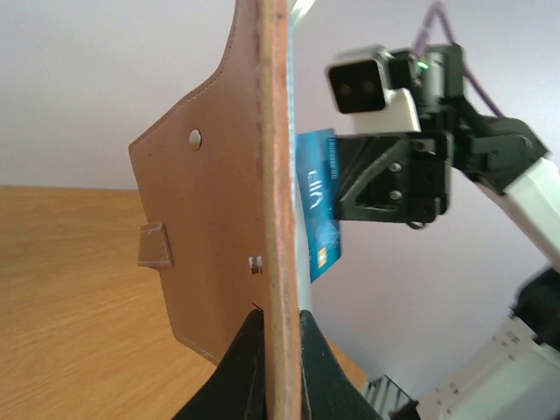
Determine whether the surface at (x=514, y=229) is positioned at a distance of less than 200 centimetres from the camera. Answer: Yep
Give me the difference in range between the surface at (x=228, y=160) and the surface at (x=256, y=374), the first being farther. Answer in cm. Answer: 3.3 centimetres
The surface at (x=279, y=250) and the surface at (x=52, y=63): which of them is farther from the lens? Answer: The surface at (x=52, y=63)
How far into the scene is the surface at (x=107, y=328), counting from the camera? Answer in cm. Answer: 48.3 centimetres
